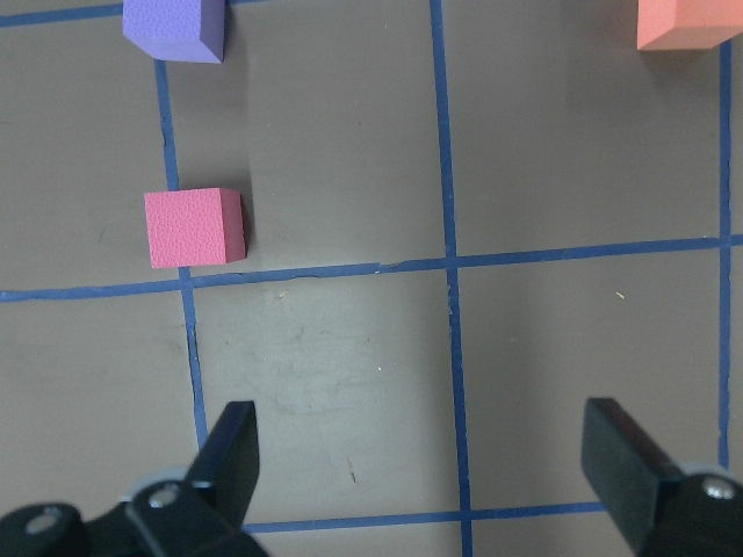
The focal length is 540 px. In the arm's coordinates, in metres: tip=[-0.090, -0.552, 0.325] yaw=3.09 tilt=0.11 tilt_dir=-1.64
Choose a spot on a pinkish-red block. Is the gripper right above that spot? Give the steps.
Pinkish-red block: pixel (194, 225)
Going straight down, the gripper lands at: (402, 283)
Error right in the image: about -0.163 m
Error up in the image: about 0.054 m
Image right, in the arm's axes = (cos(yaw), sin(yaw)) = (cos(3.09), sin(3.09)) = (-0.999, 0.052)
Image up, in the arm's axes = (-sin(yaw), cos(yaw)) = (-0.052, -0.999)
Move = error right * image right + error up * image up = -0.163 * (-0.999, 0.052) + 0.054 * (-0.052, -0.999) = (0.160, -0.062) m
New position = tip + move = (-0.090, -0.552) + (0.160, -0.062) = (0.070, -0.614) m
Distance to move = sqrt(0.160^2 + (-0.062)^2) = 0.172 m
Lined up (within 0.02 m)? 0.172 >= 0.02, so no
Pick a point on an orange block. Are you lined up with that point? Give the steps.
Orange block: pixel (669, 23)
Going straight down, the gripper lands at: (402, 283)
Error right in the image: about 0.201 m
Error up in the image: about 0.200 m
Image right, in the arm's axes = (cos(yaw), sin(yaw)) = (cos(3.09), sin(3.09)) = (-0.999, 0.052)
Image up, in the arm's axes = (-sin(yaw), cos(yaw)) = (-0.052, -0.999)
Move = error right * image right + error up * image up = 0.201 * (-0.999, 0.052) + 0.200 * (-0.052, -0.999) = (-0.211, -0.189) m
New position = tip + move = (-0.090, -0.552) + (-0.211, -0.189) = (-0.301, -0.741) m
Distance to move = sqrt((-0.211)^2 + (-0.189)^2) = 0.283 m
Lined up (within 0.02 m)? 0.283 >= 0.02, so no
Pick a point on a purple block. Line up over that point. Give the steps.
Purple block: pixel (174, 29)
Going straight down, the gripper lands at: (402, 283)
Error right in the image: about -0.167 m
Error up in the image: about 0.199 m
Image right, in the arm's axes = (cos(yaw), sin(yaw)) = (cos(3.09), sin(3.09)) = (-0.999, 0.052)
Image up, in the arm's axes = (-sin(yaw), cos(yaw)) = (-0.052, -0.999)
Move = error right * image right + error up * image up = -0.167 * (-0.999, 0.052) + 0.199 * (-0.052, -0.999) = (0.156, -0.207) m
New position = tip + move = (-0.090, -0.552) + (0.156, -0.207) = (0.066, -0.759) m
Distance to move = sqrt(0.156^2 + (-0.207)^2) = 0.259 m
Lined up before moving (within 0.02 m)? 0.259 >= 0.02, so no
